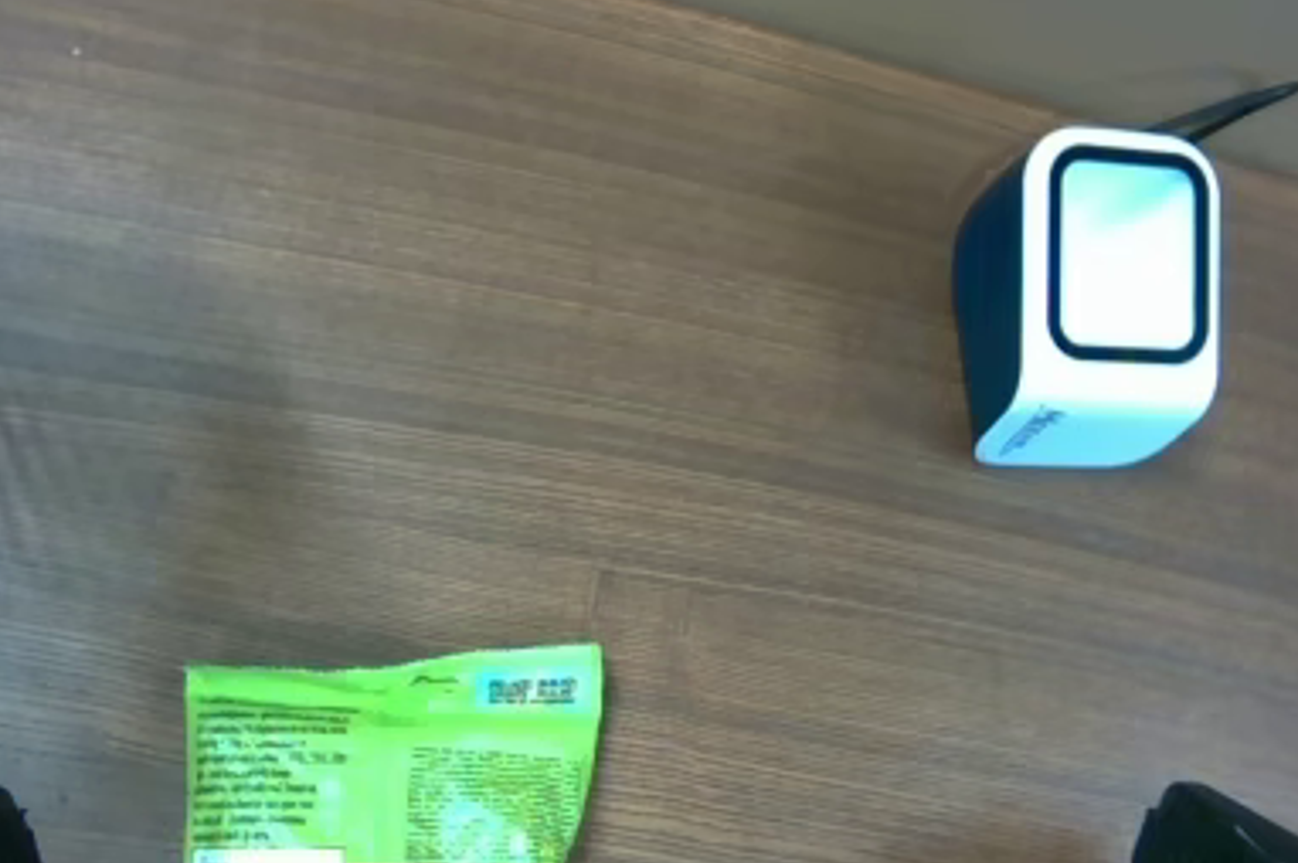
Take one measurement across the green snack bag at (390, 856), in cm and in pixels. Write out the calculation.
Real size ≈ 12.0 cm
Endpoints: (185, 856), (562, 856)
Size in pixels = 562 − 185 = 377 px
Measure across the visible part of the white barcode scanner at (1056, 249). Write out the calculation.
Real size ≈ 10.4 cm
Endpoints: (964, 224), (1219, 295)
Size in pixels = √((1219 − 964)² + (295 − 224)²) = 265 px
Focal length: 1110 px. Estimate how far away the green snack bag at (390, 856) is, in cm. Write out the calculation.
Distance = focal length × real size ÷ size in pixels = 1110 × 12.0 ÷ 377 = 35.3 cm
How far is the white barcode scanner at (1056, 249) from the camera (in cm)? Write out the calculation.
Distance = focal length × real size ÷ size in pixels = 1110 × 10.4 ÷ 265 = 43.6 cm
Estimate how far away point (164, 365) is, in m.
0.424
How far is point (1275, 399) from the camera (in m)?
0.519
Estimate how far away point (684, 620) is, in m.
0.428
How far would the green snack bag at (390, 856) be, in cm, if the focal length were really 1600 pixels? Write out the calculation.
Distance = focal length × real size ÷ size in pixels = 1600 × 12.0 ÷ 377 = 50.9 cm
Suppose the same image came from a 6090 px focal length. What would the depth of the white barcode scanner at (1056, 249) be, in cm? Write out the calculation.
Distance = focal length × real size ÷ size in pixels = 6090 × 10.4 ÷ 265 = 239.0 cm
